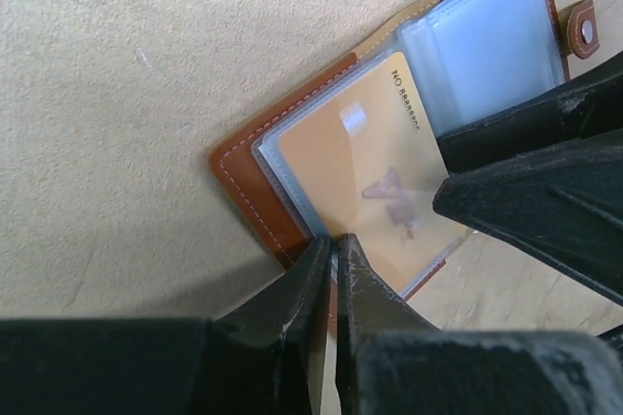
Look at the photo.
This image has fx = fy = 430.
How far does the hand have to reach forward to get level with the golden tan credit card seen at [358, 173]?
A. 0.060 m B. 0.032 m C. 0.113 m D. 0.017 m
D
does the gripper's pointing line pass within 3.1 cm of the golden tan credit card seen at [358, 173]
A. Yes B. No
A
